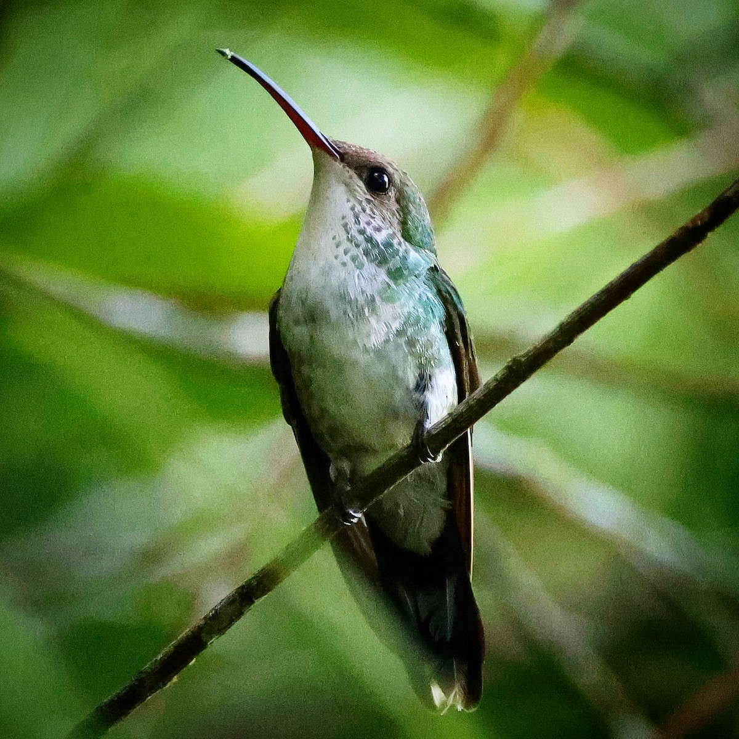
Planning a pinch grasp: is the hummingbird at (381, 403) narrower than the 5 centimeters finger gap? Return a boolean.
true
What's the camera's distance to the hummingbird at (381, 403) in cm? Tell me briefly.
I'd say 15.5 centimeters.
